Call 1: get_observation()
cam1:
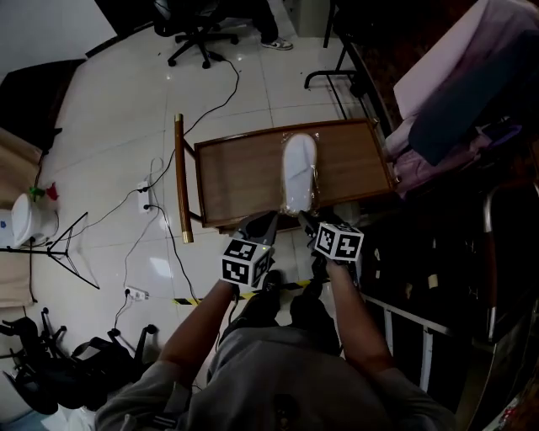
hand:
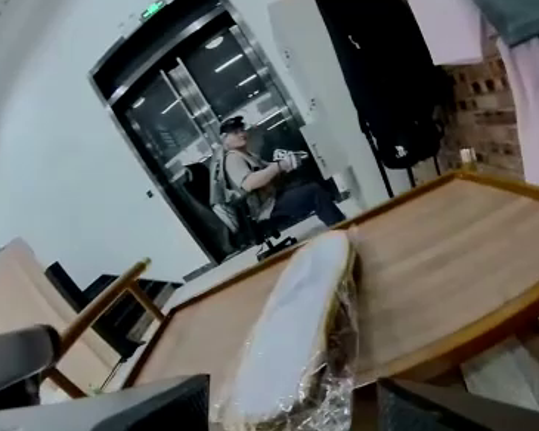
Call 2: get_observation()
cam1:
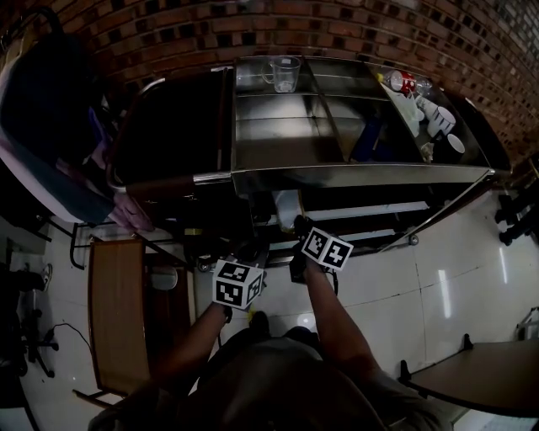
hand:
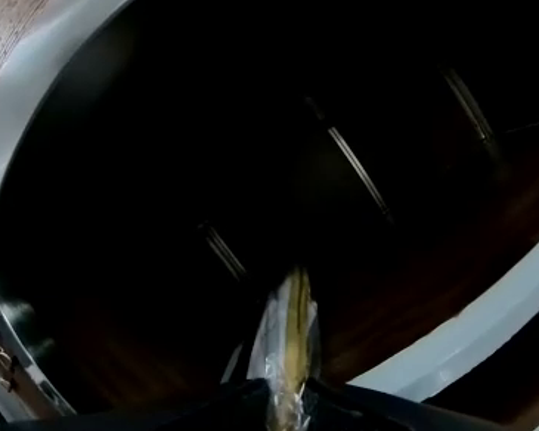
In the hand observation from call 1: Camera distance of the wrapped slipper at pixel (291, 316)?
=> 18.5cm
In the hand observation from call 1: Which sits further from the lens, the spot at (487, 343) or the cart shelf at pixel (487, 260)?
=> the cart shelf at pixel (487, 260)
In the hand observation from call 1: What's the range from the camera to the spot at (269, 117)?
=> 266.4cm
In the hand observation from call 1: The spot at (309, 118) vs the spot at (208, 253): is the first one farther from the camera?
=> no
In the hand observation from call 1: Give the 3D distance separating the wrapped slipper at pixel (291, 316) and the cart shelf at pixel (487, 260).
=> 18.9cm
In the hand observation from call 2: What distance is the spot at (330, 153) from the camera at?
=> 46.9cm
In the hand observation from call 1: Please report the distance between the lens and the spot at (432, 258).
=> 18.8cm
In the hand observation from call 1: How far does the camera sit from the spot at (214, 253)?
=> 312.0cm
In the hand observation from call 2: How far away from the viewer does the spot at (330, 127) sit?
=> 46.7cm
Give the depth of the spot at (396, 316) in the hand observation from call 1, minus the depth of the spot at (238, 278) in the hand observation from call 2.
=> -34.7cm
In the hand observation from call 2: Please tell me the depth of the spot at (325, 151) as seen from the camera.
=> 46.9cm
